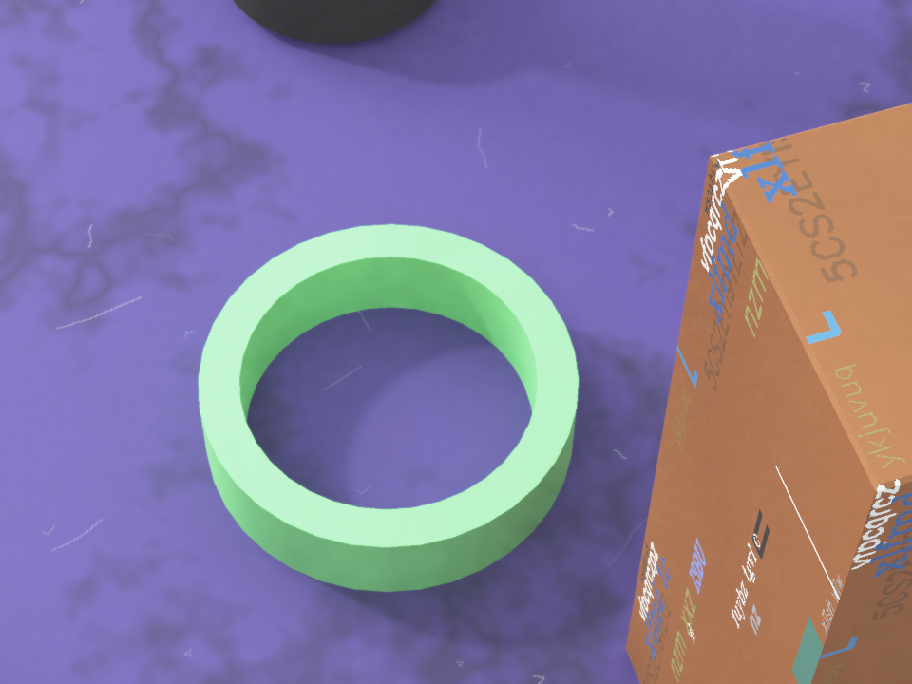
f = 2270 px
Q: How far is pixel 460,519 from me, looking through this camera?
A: roughly 55.7 centimetres
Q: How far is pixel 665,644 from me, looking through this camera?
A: roughly 52.3 centimetres
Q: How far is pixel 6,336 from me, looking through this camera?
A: roughly 61.3 centimetres
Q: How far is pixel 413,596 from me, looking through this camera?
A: roughly 57.2 centimetres
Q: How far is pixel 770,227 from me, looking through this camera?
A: roughly 38.7 centimetres
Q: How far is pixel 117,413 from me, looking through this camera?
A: roughly 60.0 centimetres
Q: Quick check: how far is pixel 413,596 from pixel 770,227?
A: roughly 21.3 centimetres
